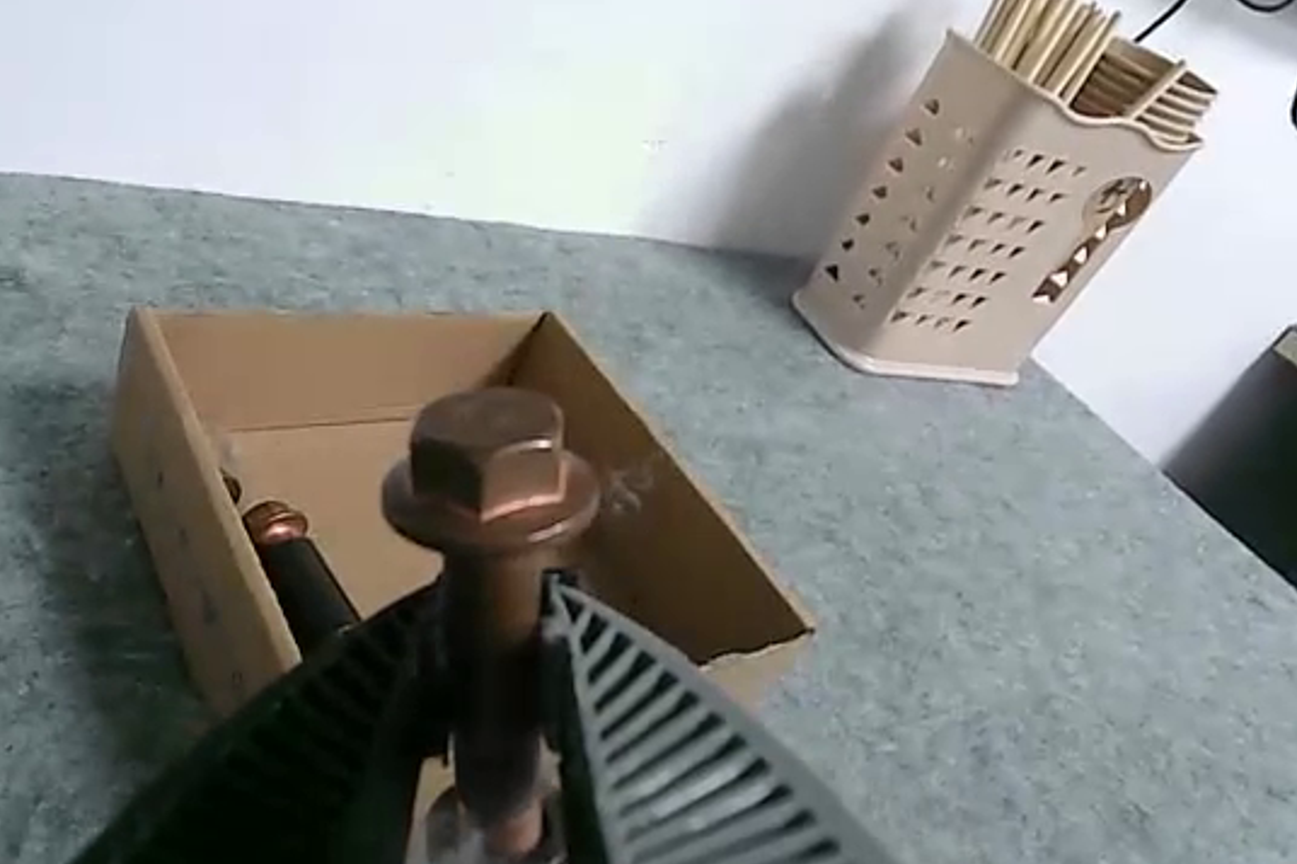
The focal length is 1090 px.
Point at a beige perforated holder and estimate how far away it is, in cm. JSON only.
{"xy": [993, 209], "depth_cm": 55.4}
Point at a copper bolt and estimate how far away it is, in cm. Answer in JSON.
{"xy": [490, 482], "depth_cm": 10.6}
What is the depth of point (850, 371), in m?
0.592
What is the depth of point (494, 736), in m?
0.122
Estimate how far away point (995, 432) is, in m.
0.602
